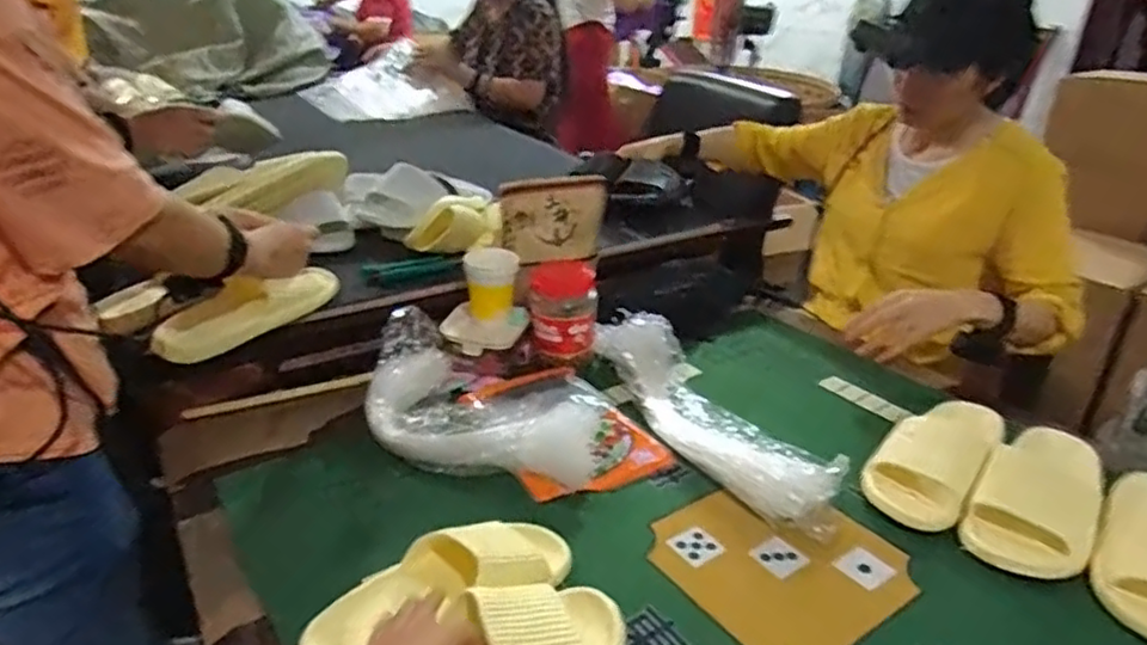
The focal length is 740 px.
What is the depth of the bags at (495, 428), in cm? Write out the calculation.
Opposite edges: (380, 350), (607, 462)
Actual size: about 31.3 cm
Size in pixels = sqrt((607 - 380)^2 + (462 - 350)^2) = 253 px
Distance from the camera = focal length * actual size / size in pixels = 740 * 31.3 / 253 = 91.5 cm
